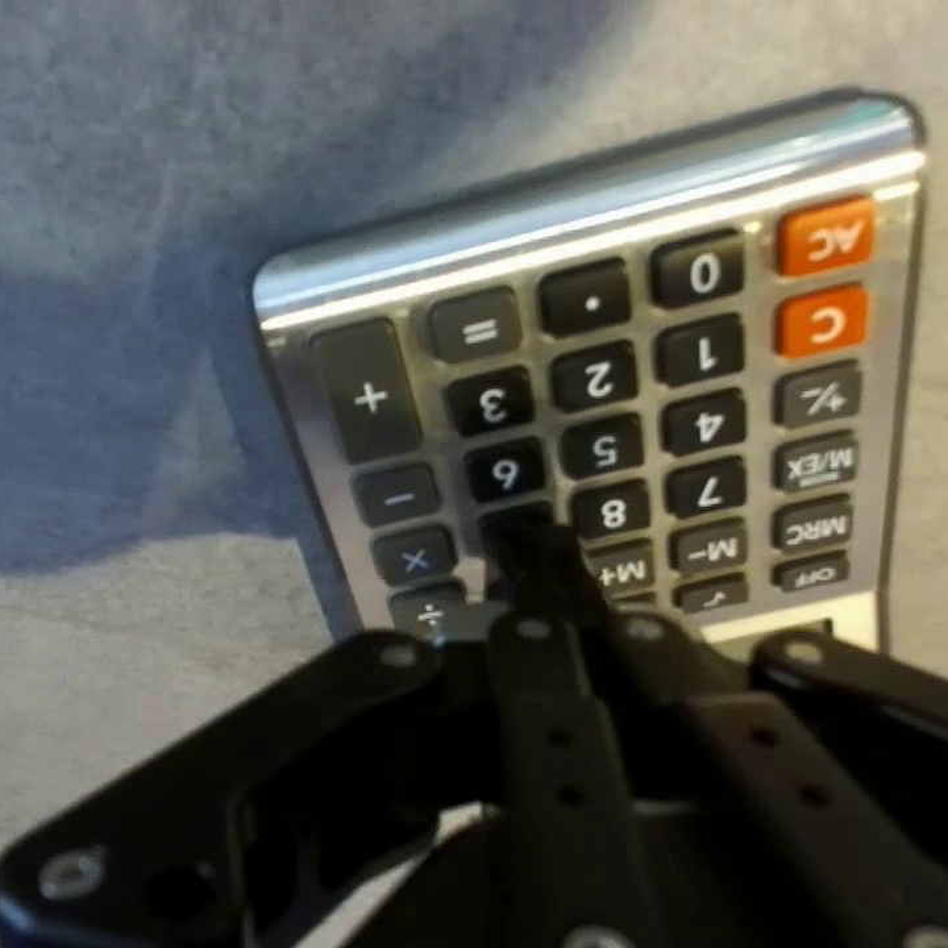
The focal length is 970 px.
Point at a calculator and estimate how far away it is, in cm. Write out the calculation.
Pixel: (595, 350)
Opposite edges: (265, 352), (906, 371)
Span in pixels = √((906 − 265)² + (371 − 352)²) = 641 px
True span ≈ 10.4 cm
Distance = focal length × true span ÷ span in pixels = 970 × 10.4 ÷ 641 = 15.7 cm
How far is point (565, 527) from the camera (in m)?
0.162
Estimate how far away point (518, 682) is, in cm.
11.1
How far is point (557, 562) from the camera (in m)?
0.149
